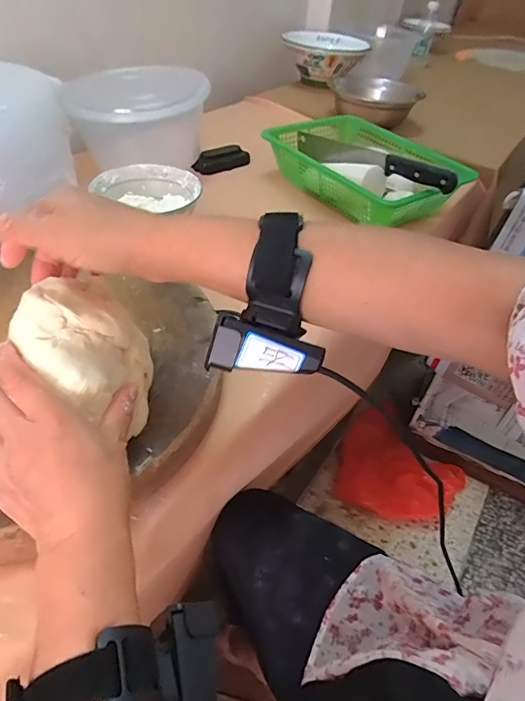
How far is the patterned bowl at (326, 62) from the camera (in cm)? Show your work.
Edges: (281, 39), (370, 45)
Actual size ≈ 22.8 cm
Size in the image = √((370 - 281)² + (45 - 39)²) = 89 px
Focal length ≈ 440 px
Distance = focal length × actual size / size in the image = 440 × 22.8 / 89 = 112.7 cm
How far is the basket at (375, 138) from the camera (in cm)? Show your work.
Edges: (264, 131), (442, 206)
Actual size ≈ 32.4 cm
Size in the image = √((442 - 264)² + (206 - 131)²) = 193 px
Distance = focal length × actual size / size in the image = 440 × 32.4 / 193 = 73.9 cm
